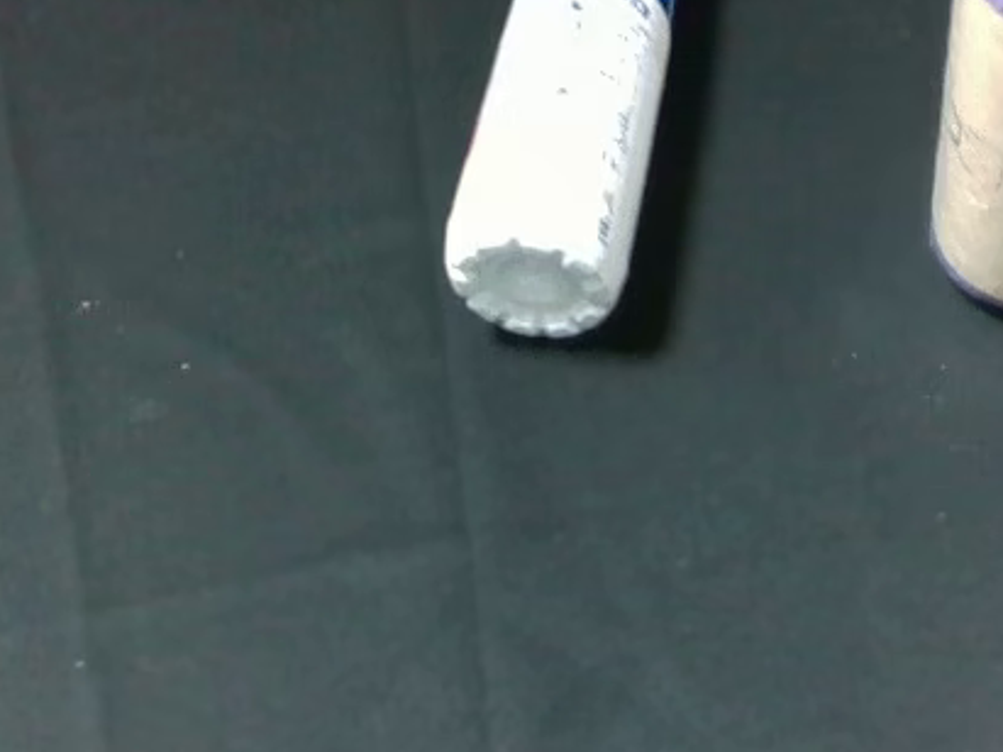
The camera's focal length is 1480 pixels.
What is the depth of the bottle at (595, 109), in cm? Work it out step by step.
True size ≈ 5.0 cm
Endpoints: (486, 88), (656, 122)
Size in pixels = √((656 − 486)² + (122 − 88)²) = 173 px
Distance from the camera = focal length × true size ÷ size in pixels = 1480 × 5.0 ÷ 173 = 42.8 cm
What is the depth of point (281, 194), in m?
0.473
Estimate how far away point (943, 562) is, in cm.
39.0
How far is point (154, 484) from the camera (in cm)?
41.9
